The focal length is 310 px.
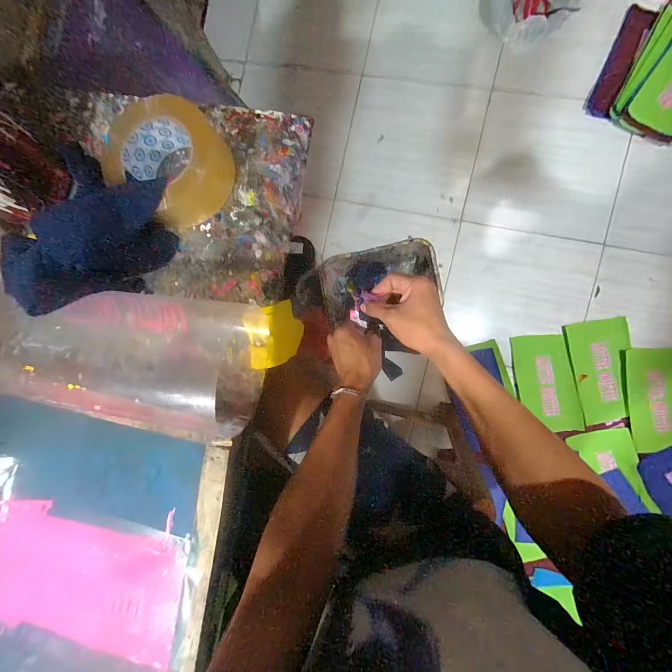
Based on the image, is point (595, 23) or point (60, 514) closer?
point (60, 514)

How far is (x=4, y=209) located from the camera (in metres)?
0.36

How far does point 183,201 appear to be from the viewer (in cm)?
35.0

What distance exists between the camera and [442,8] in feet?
3.11

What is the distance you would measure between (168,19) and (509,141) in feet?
3.22

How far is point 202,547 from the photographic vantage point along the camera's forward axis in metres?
0.33

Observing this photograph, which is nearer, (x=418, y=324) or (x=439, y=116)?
(x=418, y=324)

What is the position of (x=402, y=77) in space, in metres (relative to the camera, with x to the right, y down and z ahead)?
(0.221, -0.852, 1.025)

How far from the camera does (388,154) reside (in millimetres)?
1021

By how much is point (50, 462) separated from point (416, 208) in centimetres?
104.9

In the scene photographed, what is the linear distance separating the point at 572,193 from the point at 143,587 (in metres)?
1.34

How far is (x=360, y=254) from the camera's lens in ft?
2.56

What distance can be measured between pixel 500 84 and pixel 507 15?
16.4 cm

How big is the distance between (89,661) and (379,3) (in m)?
1.64

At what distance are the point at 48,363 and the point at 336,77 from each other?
3.956 feet

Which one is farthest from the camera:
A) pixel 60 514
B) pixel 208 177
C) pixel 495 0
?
pixel 495 0

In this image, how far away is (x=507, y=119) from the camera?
3.224 feet

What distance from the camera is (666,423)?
90.2 centimetres

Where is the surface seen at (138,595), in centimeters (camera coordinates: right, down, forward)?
(-24.8, 32.5, 39.1)

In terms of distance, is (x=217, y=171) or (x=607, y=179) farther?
(x=607, y=179)

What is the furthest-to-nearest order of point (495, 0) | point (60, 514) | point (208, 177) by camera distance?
1. point (495, 0)
2. point (60, 514)
3. point (208, 177)

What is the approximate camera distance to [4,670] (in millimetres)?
419

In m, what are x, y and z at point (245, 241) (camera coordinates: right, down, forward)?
(-0.106, -0.111, 0.365)
